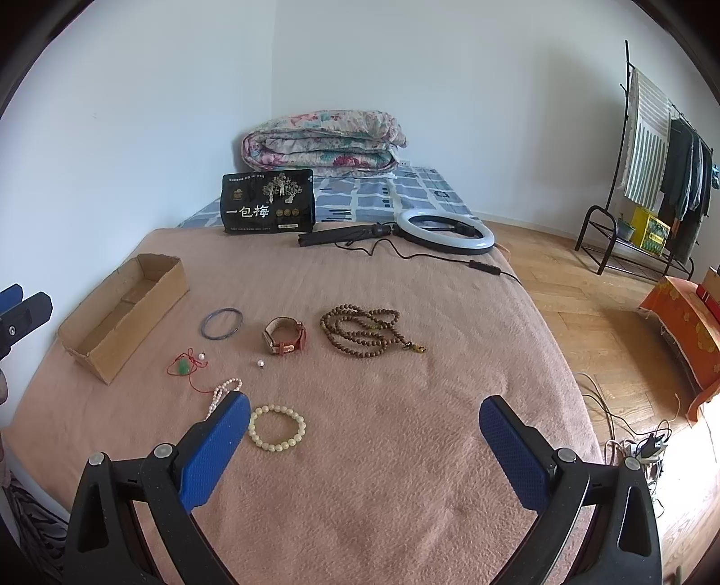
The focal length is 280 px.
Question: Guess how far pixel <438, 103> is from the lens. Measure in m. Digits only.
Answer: 1.246

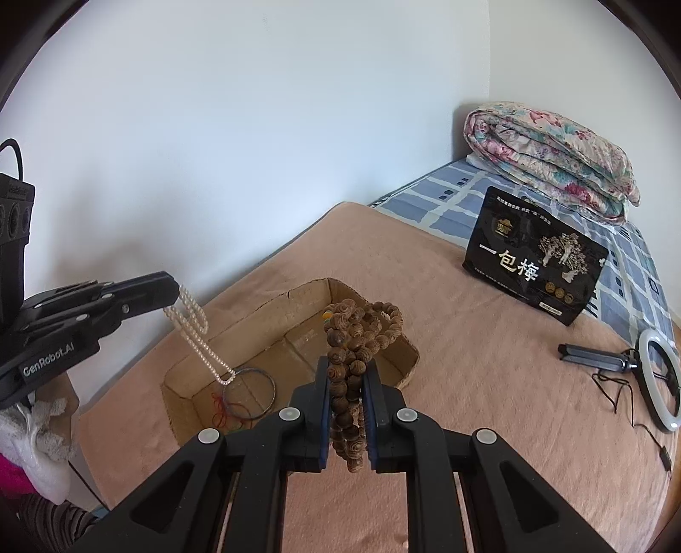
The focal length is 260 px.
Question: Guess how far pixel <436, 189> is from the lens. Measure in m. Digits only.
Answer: 0.697

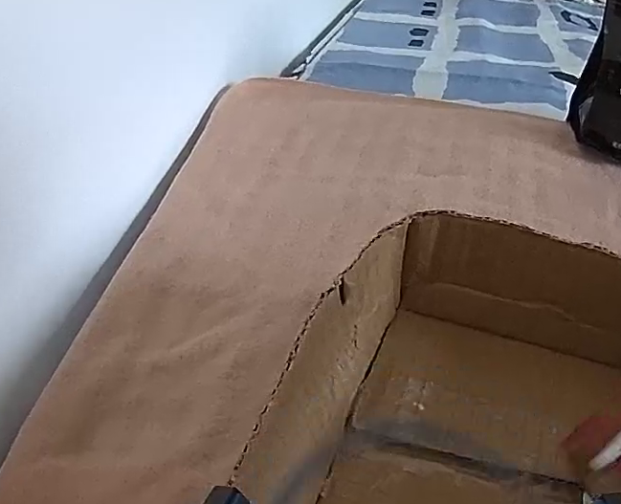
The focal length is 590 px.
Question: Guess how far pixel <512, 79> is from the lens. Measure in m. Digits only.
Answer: 0.583

